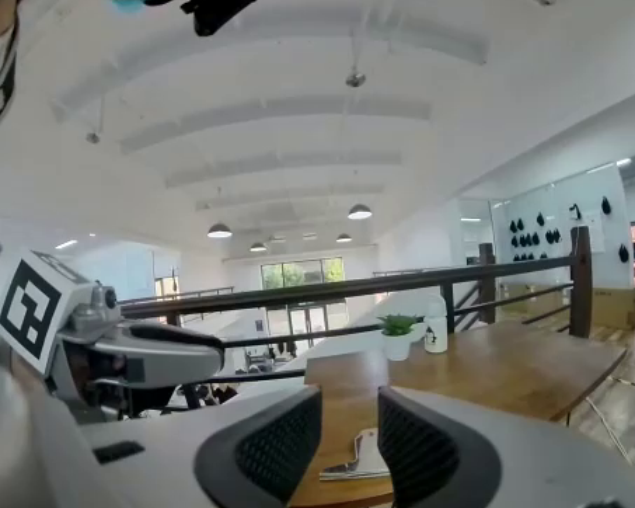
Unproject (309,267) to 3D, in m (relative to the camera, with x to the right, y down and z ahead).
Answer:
(-0.284, 0.434, 6.983)

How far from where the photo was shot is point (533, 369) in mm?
344

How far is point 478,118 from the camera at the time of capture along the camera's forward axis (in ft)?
6.837

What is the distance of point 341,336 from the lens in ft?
3.334

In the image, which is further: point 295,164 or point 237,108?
point 295,164

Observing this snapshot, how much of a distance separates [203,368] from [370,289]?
880mm

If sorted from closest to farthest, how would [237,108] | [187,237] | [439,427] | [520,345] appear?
1. [439,427]
2. [520,345]
3. [237,108]
4. [187,237]

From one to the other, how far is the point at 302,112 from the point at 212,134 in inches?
63.96

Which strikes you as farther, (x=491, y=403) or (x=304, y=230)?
(x=304, y=230)

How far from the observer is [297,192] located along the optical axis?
5.463 metres

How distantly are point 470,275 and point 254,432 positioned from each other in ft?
3.982

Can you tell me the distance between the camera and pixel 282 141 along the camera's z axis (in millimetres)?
3872

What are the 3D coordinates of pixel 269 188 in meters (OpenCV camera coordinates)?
(-1.201, -1.631, 5.254)

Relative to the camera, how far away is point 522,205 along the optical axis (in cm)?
300.4

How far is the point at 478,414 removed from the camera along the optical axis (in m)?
0.049

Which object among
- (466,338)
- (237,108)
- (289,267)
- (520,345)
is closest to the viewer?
(520,345)

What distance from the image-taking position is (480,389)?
36.0 centimetres

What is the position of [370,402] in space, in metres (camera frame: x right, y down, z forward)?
(0.124, 0.365, 0.432)

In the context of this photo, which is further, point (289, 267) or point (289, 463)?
point (289, 267)

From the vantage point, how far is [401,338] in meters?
0.621

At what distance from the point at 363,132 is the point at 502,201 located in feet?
10.800

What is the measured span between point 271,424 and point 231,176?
17.050 feet

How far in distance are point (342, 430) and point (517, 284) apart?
4492 millimetres
